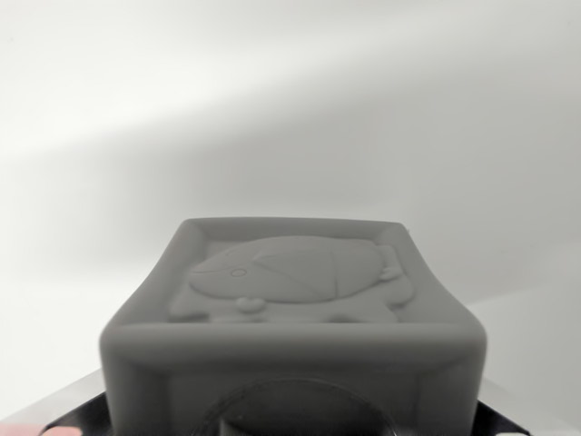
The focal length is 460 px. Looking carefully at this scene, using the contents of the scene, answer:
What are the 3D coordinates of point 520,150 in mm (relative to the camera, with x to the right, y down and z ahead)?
(68, -21, 141)

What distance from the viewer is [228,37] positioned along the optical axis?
132mm

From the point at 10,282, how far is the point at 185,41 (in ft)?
0.33

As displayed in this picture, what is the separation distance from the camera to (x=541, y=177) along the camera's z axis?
5.65 inches

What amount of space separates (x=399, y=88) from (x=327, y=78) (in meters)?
0.02

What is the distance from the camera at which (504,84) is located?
0.444ft

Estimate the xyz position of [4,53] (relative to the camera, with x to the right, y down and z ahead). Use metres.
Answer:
(-0.084, -0.048, 0.133)

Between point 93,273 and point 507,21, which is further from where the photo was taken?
point 93,273

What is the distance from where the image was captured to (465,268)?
152 millimetres

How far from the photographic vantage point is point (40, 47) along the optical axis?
0.13 m

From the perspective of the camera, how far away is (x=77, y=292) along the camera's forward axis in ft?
0.51

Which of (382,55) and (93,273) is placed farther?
(93,273)

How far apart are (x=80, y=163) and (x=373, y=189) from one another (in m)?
0.09

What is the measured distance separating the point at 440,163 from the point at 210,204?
73 mm

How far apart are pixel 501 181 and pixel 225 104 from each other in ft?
0.29

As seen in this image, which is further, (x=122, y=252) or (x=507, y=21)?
(x=122, y=252)

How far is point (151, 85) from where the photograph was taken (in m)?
0.14

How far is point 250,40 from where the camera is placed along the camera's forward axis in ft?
0.43

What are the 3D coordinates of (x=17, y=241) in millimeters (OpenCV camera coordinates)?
(-91, 7, 150)

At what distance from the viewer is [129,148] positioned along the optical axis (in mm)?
141
